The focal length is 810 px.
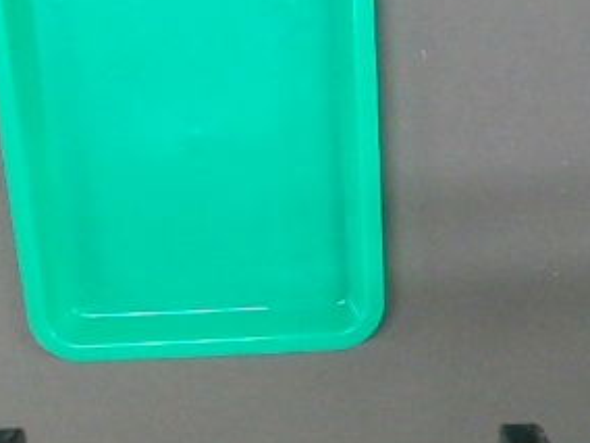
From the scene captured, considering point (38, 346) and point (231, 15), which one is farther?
point (38, 346)

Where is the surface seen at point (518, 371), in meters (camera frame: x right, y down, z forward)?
(0.176, 0.117, 0.635)

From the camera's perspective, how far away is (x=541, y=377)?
0.64 meters

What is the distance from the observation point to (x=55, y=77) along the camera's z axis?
0.58m

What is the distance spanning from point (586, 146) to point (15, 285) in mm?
442

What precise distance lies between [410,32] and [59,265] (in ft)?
1.01

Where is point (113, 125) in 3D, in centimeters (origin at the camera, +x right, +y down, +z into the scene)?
(-13.2, -7.0, 58.6)

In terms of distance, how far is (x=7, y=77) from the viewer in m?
0.55

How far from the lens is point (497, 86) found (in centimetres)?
57.1

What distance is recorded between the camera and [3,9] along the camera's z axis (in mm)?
538

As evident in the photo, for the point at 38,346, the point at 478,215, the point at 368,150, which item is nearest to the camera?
the point at 368,150

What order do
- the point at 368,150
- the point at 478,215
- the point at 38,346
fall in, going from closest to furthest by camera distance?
the point at 368,150, the point at 478,215, the point at 38,346

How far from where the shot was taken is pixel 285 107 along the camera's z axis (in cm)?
57.8

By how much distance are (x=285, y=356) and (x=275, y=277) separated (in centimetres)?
6.6

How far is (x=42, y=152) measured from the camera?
1.908 feet

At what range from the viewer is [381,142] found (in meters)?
0.58

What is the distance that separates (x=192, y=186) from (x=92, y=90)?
0.10 m

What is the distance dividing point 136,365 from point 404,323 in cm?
21.2

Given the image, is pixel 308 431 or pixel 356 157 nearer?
pixel 356 157

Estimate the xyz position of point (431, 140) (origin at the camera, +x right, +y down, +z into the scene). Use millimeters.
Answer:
(99, -60, 583)

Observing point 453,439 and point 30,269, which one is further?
point 453,439

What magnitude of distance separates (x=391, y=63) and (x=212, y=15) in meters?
0.13

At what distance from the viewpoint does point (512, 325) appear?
24.58 inches
